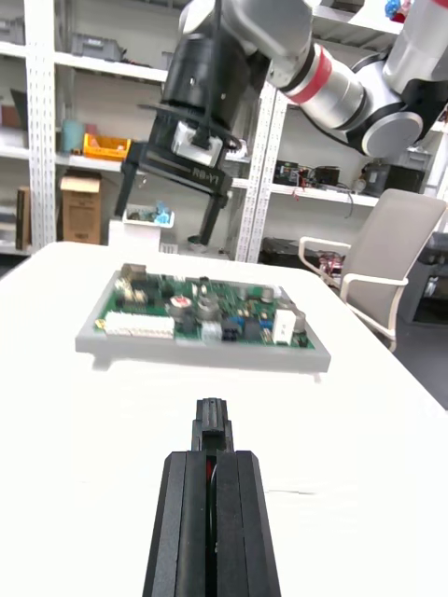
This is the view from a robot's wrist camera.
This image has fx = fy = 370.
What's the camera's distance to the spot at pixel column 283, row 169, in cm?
256.3 centimetres

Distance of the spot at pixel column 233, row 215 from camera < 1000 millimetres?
No

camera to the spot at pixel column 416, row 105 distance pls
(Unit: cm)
46.5 centimetres

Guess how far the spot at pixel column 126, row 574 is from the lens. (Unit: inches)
10.2 inches

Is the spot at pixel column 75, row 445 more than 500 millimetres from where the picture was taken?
No

